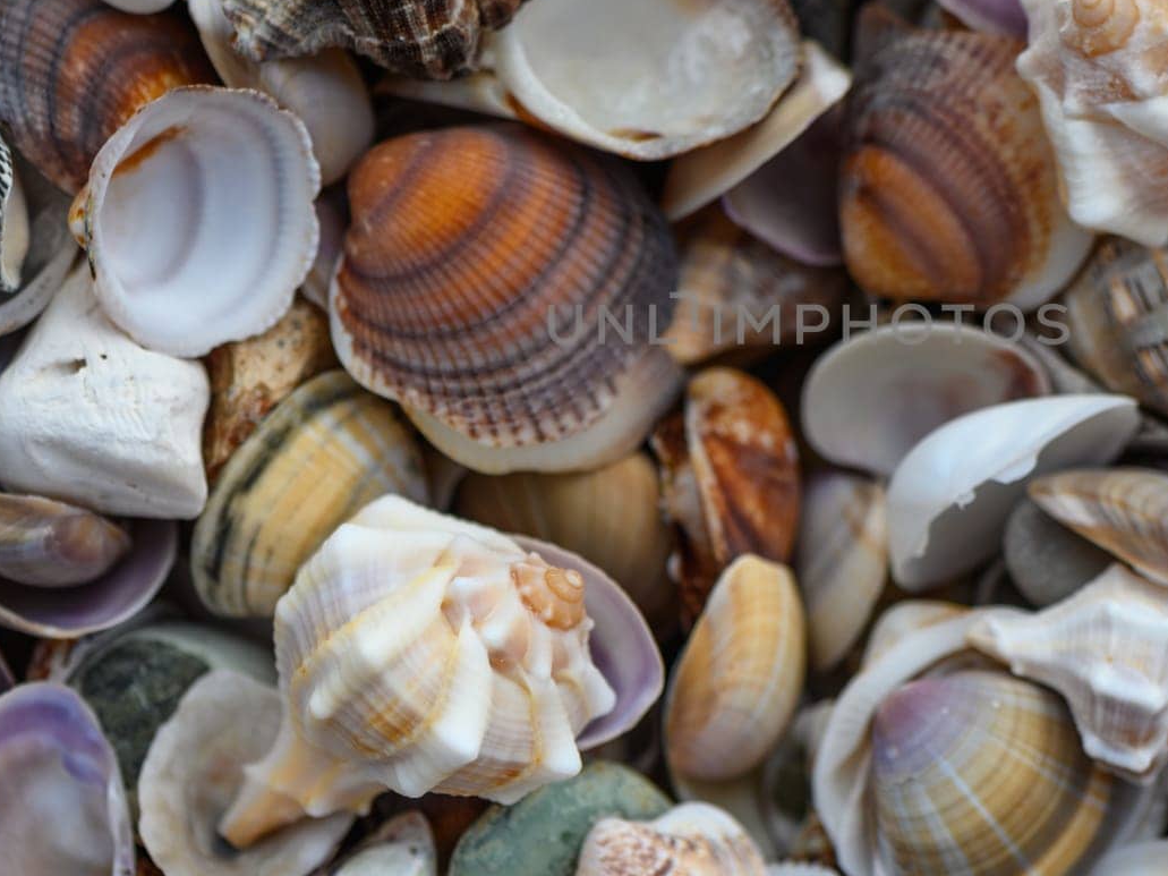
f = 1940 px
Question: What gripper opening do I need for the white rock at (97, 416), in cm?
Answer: approximately 2.1 cm

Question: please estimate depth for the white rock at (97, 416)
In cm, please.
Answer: approximately 16.6 cm

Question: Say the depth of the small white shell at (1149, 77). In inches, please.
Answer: approximately 6.8 in

